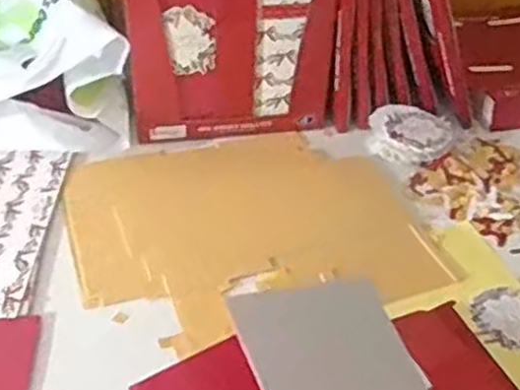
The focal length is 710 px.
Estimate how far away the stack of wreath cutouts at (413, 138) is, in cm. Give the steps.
Edge pixels: (368, 124), (458, 138)
Actual span ≈ 9.9 cm
Span in pixels = √((458 - 368)² + (138 - 124)²) = 91 px
Depth = focal length · actual span / span in pixels = 710 · 9.9 / 91 = 77.2 cm
